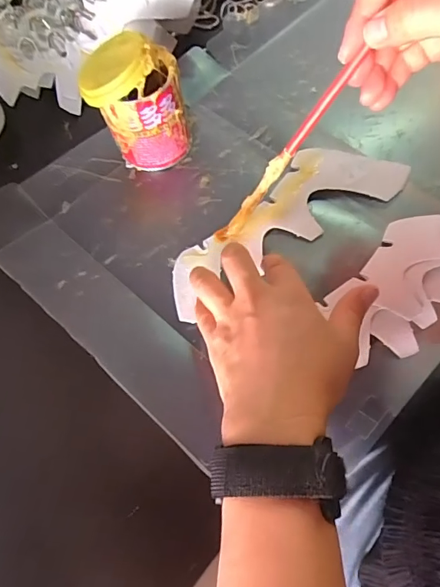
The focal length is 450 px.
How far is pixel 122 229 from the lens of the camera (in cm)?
38.4

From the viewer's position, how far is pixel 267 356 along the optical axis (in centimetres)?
22.6

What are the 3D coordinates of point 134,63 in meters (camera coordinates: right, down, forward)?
(-0.060, -0.164, 0.344)

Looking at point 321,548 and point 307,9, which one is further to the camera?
point 307,9

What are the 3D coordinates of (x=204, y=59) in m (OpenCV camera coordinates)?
(-0.013, -0.222, 0.451)

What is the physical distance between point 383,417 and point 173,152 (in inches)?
10.75

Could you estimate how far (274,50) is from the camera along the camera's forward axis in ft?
1.502

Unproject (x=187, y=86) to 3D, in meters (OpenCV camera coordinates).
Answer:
(-0.028, -0.191, 0.439)

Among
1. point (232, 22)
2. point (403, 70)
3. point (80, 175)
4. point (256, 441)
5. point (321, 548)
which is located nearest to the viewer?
point (321, 548)

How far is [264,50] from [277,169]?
0.209 metres

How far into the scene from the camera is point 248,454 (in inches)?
7.59

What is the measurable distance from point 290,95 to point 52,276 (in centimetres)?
26.1

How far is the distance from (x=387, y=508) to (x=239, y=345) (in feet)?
0.691

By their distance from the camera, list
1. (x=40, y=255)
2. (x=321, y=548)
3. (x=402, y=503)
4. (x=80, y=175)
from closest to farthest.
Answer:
(x=321, y=548) < (x=402, y=503) < (x=40, y=255) < (x=80, y=175)

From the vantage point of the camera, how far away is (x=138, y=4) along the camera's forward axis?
42.7 centimetres

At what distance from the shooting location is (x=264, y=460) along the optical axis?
0.189 meters

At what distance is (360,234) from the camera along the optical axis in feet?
1.167

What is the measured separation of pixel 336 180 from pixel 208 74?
0.566 ft

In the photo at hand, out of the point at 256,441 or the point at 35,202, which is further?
the point at 35,202

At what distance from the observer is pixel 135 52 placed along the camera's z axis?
0.348m

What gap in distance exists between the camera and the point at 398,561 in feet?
1.039

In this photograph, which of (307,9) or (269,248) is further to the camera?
(307,9)

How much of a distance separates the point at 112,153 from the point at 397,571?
42.0 cm
